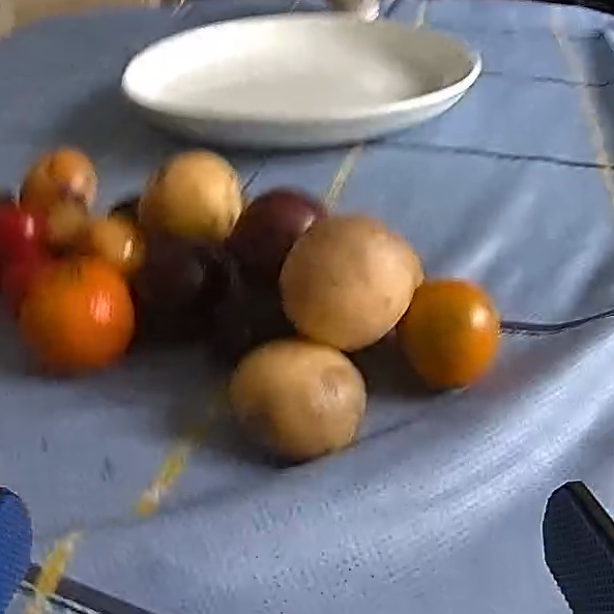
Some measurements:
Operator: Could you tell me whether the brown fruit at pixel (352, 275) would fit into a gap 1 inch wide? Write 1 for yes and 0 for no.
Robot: 0
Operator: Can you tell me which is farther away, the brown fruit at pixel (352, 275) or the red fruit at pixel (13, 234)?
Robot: red fruit
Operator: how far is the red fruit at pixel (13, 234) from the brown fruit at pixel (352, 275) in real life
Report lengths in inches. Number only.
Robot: 6.5
